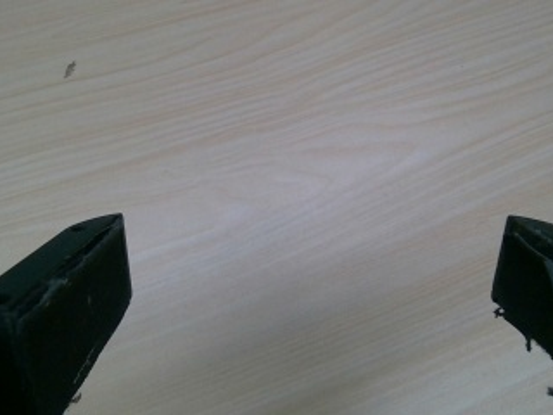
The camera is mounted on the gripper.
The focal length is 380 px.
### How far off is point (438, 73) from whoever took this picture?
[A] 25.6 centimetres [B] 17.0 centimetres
A

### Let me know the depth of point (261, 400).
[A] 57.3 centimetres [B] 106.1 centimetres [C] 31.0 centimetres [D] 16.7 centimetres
D

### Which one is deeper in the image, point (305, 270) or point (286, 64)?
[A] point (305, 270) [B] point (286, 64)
B

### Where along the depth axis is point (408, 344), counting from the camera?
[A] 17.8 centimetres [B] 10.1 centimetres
A

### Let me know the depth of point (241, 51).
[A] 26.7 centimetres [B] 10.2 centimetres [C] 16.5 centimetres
A

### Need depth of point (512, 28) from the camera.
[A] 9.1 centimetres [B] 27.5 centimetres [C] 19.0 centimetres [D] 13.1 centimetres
B

